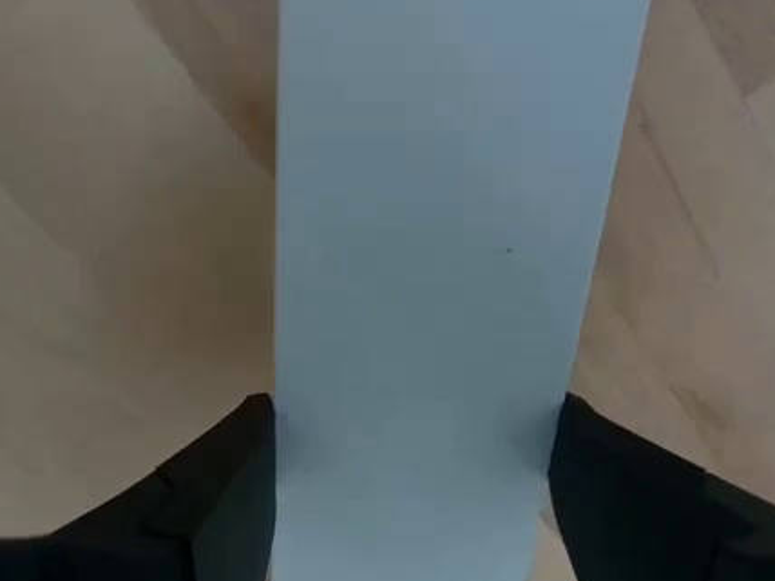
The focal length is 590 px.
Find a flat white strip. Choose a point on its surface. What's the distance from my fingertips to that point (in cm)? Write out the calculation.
Where the fingertips would meet: at (408, 414), depth ≈ 10.9 cm
Flat white strip: at (457, 257), depth ≈ 8.8 cm
Ahead = object depth − fingertip depth = 8.8 − 10.9 = -2.1 cm
Right of the fingertips ≈ 0.5 cm
Down from the fingertips ≈ -2.7 cm
Distance = √(ahead² + right² + down²) = √((-2.1)² + 0.5² + (-2.7)²) = 3.5 cm
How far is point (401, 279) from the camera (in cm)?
8.9
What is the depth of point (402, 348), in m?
0.09
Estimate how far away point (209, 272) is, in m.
0.12
